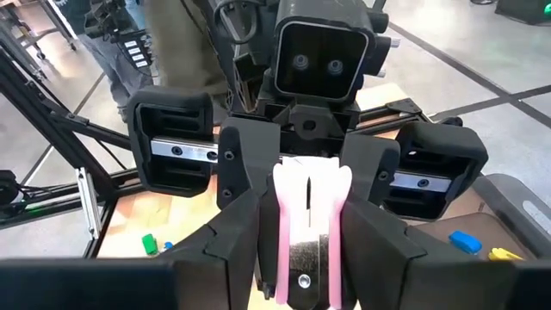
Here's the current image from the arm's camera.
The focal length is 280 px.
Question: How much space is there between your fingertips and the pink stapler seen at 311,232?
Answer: 16 millimeters

